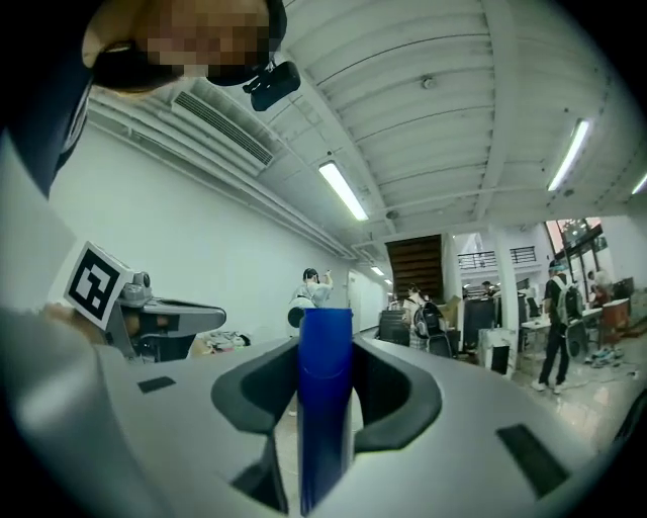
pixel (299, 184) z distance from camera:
2277 mm
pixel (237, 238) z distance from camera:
2072 mm
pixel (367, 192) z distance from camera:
2355 mm
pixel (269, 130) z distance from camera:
1202 mm
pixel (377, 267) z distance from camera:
5210 mm
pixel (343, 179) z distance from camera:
1684 mm
